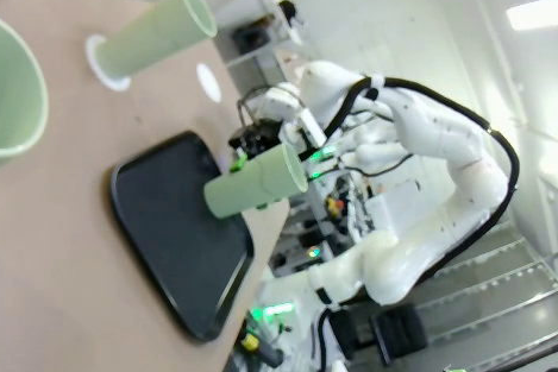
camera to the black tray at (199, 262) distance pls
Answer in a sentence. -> The scene depth at the black tray at (199, 262) is 63.2 centimeters.
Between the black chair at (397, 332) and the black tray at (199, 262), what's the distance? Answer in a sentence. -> The black chair at (397, 332) and the black tray at (199, 262) are 322.3 centimeters apart.
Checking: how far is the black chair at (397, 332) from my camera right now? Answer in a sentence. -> The black chair at (397, 332) has a depth from the camera of 358.0 centimeters.
